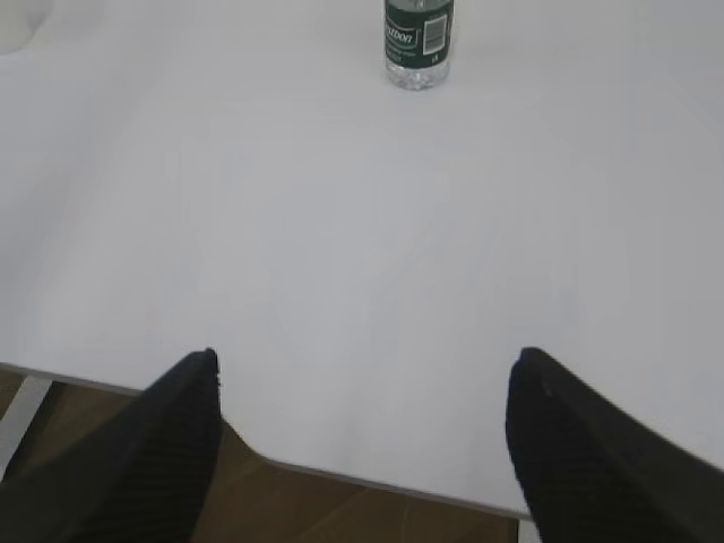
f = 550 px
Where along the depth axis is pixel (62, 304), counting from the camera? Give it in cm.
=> The distance from the camera to pixel (62, 304) is 39.6 centimetres.
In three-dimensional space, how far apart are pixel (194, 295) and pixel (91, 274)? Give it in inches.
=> The straight-line distance between pixel (194, 295) and pixel (91, 274) is 3.2 inches.
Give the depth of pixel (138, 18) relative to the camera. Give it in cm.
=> Measured from the camera, pixel (138, 18) is 58.4 centimetres away.
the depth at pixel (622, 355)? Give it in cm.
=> The distance from the camera to pixel (622, 355) is 35.6 centimetres.
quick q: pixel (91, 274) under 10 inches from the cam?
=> no
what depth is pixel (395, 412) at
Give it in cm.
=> From the lens, pixel (395, 412) is about 34.2 centimetres away.
